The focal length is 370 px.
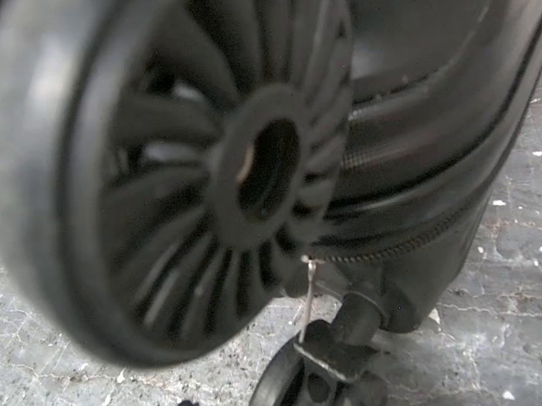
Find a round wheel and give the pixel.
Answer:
(165, 128)

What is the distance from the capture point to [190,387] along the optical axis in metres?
0.204

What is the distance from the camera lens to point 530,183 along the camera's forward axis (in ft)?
0.788

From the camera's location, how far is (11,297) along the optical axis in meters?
0.280

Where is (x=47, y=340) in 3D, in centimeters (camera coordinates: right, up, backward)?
(-14.6, -8.3, -24.7)

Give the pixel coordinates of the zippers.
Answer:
[408, 247]

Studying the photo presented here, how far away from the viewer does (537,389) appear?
167 millimetres

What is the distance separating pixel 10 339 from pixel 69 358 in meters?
0.054

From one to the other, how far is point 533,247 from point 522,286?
1.04 inches

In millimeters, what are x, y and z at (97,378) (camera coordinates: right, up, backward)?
(-101, -96, -221)

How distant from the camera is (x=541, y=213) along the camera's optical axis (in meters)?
0.224

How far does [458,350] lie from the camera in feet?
0.608

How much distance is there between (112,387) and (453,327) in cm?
19.0

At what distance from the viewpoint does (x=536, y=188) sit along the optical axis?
0.237m

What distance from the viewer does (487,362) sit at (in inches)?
7.03
